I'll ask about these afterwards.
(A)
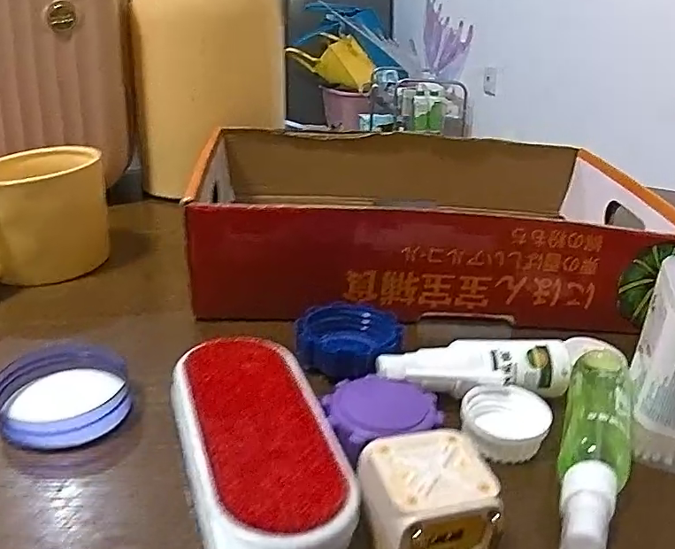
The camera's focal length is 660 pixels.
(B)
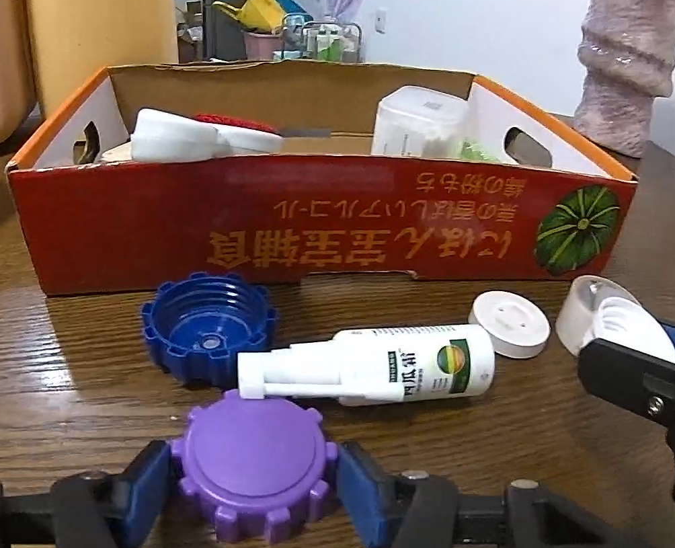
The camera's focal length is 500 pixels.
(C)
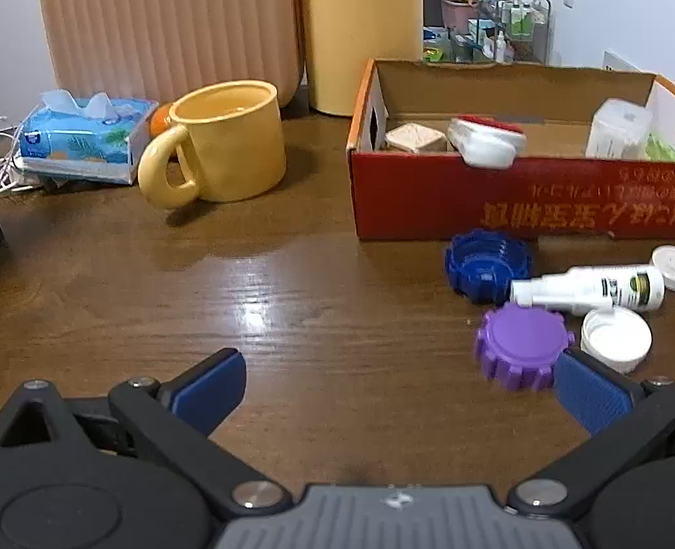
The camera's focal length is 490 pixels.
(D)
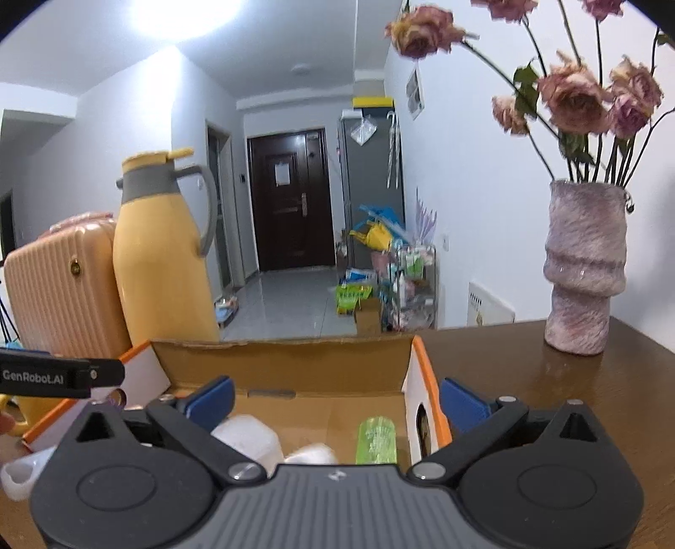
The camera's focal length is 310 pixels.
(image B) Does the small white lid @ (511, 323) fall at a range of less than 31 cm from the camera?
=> yes
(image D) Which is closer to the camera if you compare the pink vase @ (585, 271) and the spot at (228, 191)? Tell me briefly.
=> the pink vase @ (585, 271)
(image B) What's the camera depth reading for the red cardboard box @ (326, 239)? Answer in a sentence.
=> It's 23.4 cm away.
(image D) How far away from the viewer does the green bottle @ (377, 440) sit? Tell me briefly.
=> About 22.5 cm.
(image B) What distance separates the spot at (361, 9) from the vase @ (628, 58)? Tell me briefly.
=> Best guess: 162.4 cm.
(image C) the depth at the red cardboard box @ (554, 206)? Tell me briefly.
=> Depth: 30.5 cm.
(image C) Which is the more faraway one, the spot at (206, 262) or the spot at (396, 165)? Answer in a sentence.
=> The spot at (206, 262) is the more distant one.
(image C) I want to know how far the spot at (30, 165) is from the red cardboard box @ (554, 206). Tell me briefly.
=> Close to 48.9 cm.
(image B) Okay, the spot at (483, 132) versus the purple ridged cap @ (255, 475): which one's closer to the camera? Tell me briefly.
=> Closer: the purple ridged cap @ (255, 475)
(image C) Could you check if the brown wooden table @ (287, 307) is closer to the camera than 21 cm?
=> no
